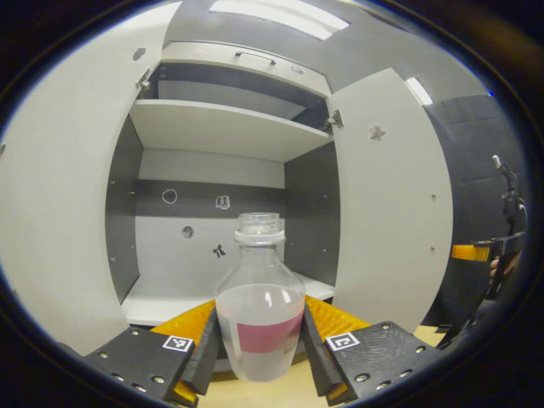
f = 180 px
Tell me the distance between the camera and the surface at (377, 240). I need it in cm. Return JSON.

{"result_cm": 32.8}

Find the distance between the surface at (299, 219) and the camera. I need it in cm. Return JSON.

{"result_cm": 59.4}

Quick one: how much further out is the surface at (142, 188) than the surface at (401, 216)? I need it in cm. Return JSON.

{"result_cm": 15.6}

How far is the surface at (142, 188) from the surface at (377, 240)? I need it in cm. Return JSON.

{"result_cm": 63.5}

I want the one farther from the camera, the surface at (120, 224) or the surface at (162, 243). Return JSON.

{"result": "surface at (162, 243)"}

